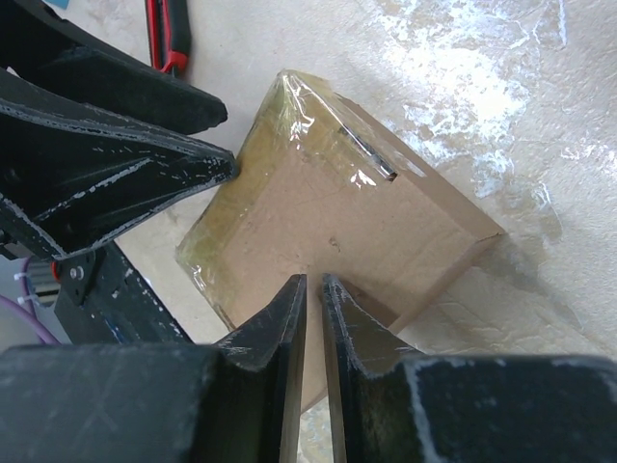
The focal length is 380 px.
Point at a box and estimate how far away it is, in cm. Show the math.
Pixel: (331, 195)
Endpoints: (242, 148), (406, 324)
Size in the image = sqrt((406 - 242)^2 + (324 - 148)^2) = 241 px
Physical size ≈ 10.3 cm
Depth = focal length * physical size / size in the image = 380 * 10.3 / 241 = 16.2 cm
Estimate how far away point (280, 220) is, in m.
0.163
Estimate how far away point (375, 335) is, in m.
0.091
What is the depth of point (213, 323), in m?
0.278
